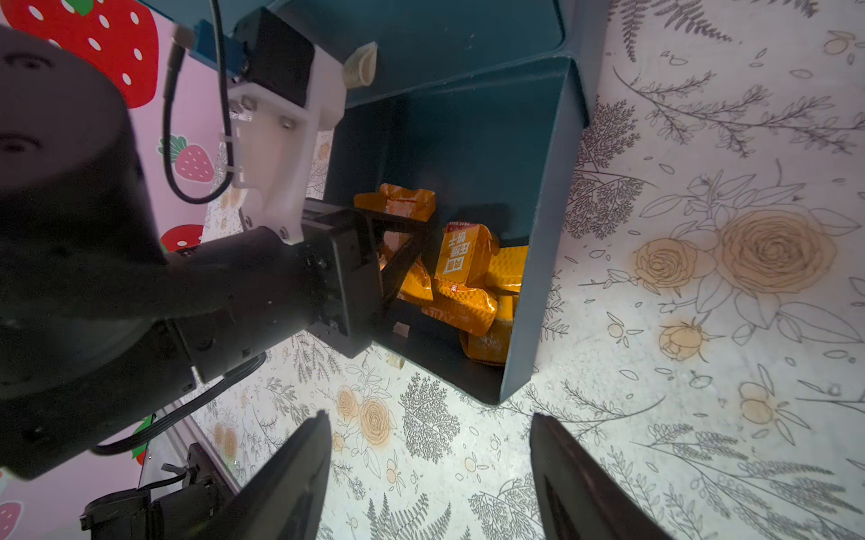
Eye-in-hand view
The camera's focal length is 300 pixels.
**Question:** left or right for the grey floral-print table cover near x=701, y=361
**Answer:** right

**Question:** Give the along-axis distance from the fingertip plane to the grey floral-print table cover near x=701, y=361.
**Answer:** approx. 5.9 cm

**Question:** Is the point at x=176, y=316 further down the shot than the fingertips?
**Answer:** no

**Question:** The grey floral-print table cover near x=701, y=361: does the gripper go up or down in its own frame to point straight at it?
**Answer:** down

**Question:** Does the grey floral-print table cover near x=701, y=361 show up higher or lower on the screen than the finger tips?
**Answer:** higher

